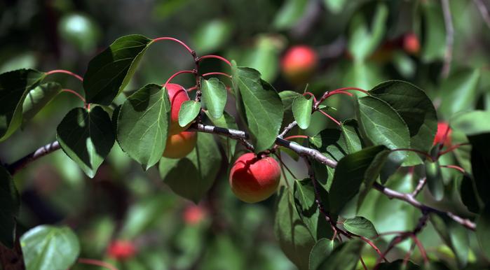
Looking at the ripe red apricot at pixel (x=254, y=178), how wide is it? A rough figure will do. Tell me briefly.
About 41 mm, judging by the image.
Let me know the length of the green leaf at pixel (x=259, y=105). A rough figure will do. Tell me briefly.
67 mm, roughly.
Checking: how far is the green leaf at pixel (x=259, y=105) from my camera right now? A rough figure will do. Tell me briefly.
Roughly 652 mm.
